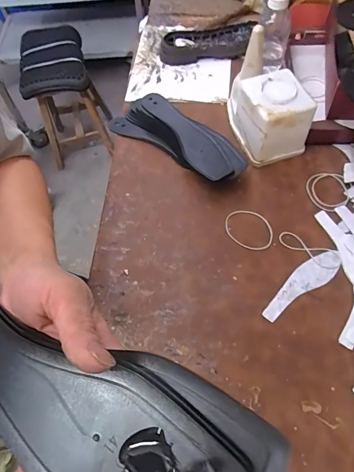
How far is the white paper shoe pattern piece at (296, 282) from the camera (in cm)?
53.4
